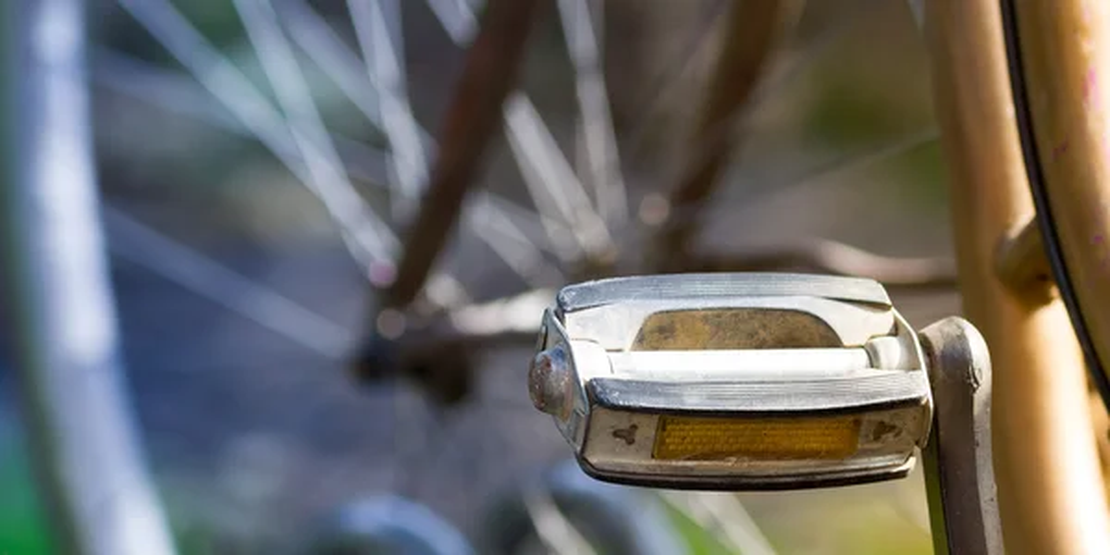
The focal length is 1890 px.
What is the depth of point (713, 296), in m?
0.462
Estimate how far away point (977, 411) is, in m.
0.482
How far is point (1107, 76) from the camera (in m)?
0.496
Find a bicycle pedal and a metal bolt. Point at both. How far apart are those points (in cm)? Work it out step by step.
Bicycle pedal: pixel (733, 382), depth: about 44.5 cm
Metal bolt: pixel (550, 382), depth: about 45.1 cm
Difference across the image: about 4.3 cm
Depth difference = 45.1 - 44.5 = 0.6 cm
Total distance = sqrt(difference across the image^2 + depth difference^2) = sqrt(4.3^2 + 0.6^2) = 4.3 cm
